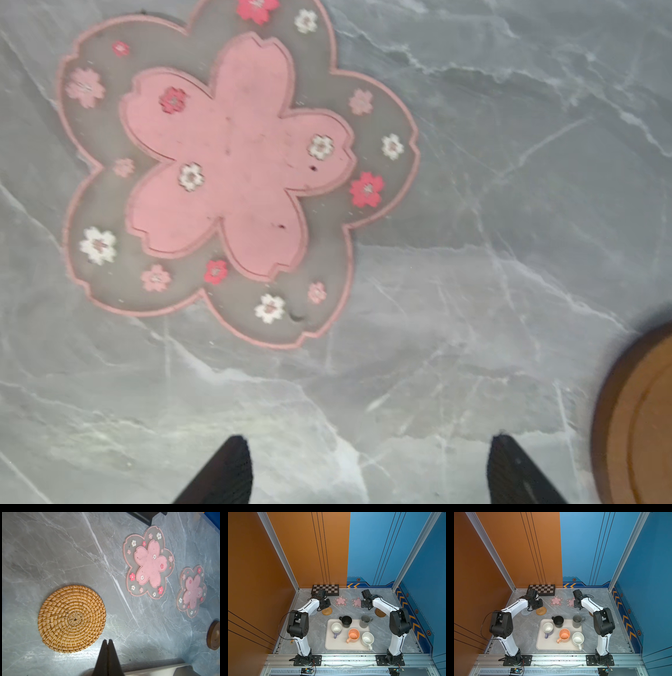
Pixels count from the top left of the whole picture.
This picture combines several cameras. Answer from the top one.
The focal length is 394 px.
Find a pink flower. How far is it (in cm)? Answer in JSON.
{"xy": [233, 159], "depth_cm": 17.2}
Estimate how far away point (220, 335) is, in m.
0.17
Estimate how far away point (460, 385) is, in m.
0.17
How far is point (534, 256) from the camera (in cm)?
18.2
